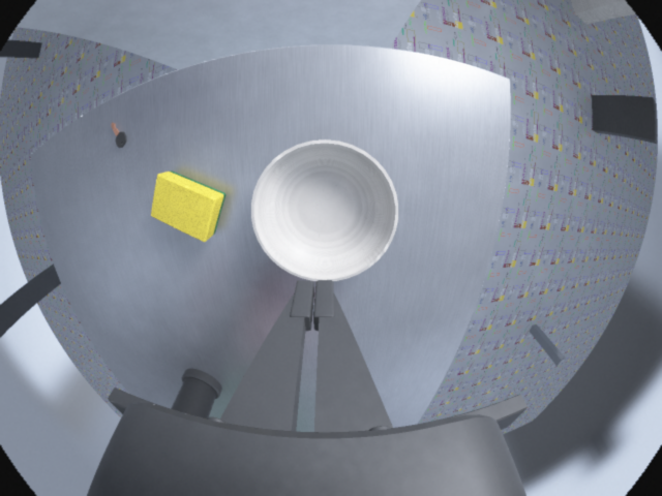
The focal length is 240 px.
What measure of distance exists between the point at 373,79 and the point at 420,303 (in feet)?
0.952

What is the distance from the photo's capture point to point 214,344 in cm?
35.3

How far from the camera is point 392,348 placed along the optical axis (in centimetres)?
35.2

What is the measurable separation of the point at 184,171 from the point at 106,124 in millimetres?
177

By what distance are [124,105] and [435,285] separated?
0.502 metres

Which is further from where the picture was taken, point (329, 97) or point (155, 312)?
point (155, 312)

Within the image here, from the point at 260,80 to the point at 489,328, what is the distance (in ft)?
6.501

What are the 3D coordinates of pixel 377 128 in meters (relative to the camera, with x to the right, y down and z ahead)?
(0.048, -0.126, 0.227)

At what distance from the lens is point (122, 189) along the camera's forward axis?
24.4 cm

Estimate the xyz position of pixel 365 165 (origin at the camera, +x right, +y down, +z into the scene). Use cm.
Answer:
(3.3, -7.9, 22.0)

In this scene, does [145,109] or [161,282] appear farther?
[161,282]

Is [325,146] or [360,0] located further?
[360,0]

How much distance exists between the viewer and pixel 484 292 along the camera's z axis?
134.4 centimetres

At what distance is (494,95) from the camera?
20.1 cm

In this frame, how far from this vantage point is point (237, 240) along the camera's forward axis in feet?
0.909

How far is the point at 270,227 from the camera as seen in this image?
0.813 ft

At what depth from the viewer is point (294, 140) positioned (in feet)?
0.761
